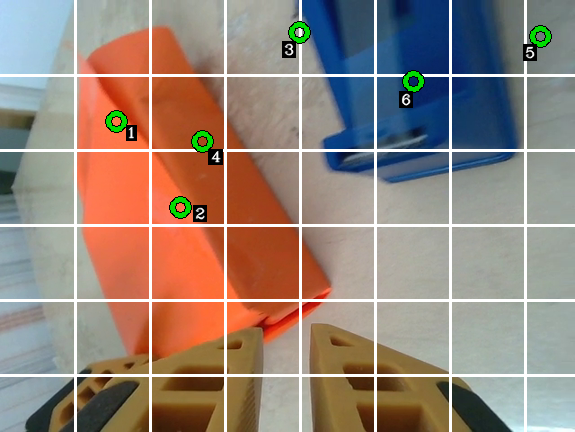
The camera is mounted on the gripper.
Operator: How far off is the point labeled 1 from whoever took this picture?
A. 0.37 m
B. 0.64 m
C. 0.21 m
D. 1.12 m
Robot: C. 0.21 m
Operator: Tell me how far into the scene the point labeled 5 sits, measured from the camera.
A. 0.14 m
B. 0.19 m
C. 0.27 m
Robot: A. 0.14 m
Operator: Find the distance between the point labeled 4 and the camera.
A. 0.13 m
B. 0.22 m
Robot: B. 0.22 m
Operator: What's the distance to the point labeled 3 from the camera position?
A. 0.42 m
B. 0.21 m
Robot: B. 0.21 m
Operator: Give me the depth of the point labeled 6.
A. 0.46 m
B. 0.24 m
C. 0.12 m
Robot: C. 0.12 m
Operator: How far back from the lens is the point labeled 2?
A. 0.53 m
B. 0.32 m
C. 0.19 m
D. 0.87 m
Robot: C. 0.19 m
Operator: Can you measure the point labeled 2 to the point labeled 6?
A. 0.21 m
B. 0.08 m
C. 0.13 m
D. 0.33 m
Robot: C. 0.13 m
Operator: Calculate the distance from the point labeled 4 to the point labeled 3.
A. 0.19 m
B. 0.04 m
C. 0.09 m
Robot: C. 0.09 m
